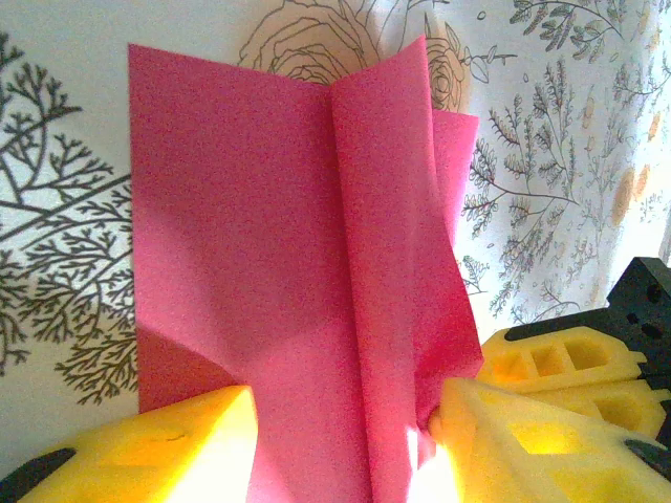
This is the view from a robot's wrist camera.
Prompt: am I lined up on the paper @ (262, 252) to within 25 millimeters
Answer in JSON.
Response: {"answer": false}

